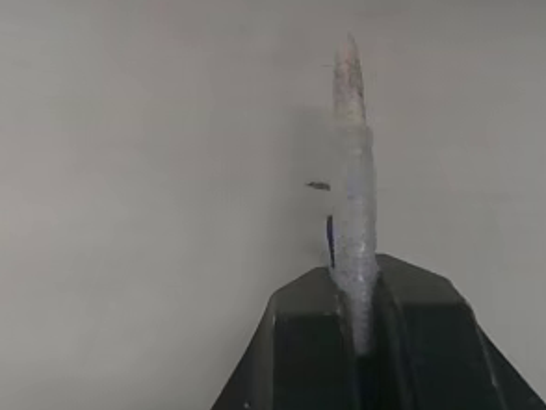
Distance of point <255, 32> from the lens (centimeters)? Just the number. 13.4
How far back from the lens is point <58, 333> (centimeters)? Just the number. 10.6
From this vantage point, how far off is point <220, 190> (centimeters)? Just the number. 11.8
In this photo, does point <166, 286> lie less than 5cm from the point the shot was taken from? No
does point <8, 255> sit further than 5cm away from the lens Yes
